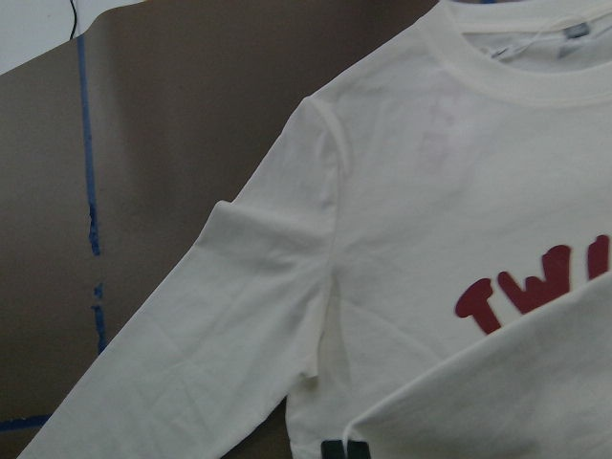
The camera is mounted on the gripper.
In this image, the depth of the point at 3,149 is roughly 48.9 centimeters.
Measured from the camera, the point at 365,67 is 34.9 centimeters away.
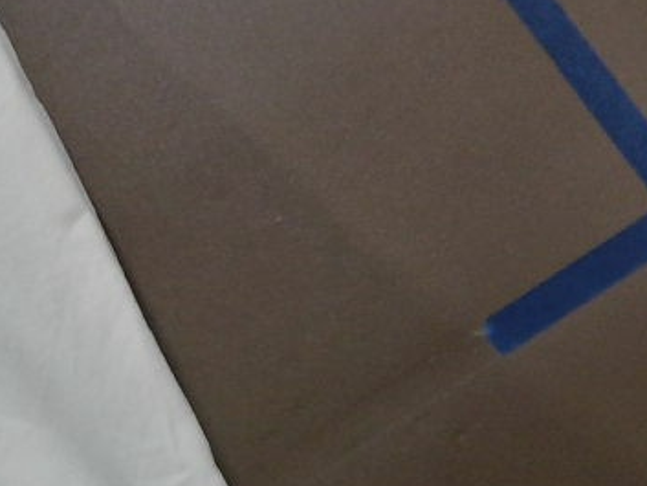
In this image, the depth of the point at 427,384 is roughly 21.9 centimeters.
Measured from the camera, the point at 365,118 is 22.8 centimeters away.
